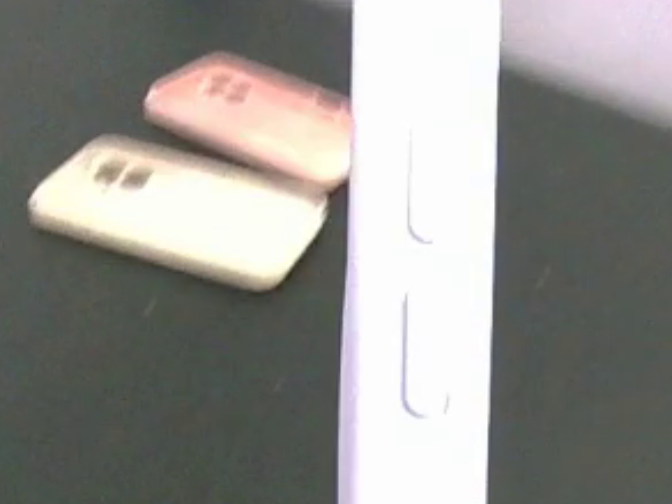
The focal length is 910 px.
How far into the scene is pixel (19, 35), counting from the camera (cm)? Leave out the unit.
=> 69.6
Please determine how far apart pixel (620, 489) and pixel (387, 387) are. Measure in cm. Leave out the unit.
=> 33.3
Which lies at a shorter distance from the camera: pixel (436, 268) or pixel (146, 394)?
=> pixel (436, 268)
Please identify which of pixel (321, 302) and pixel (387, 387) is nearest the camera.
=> pixel (387, 387)
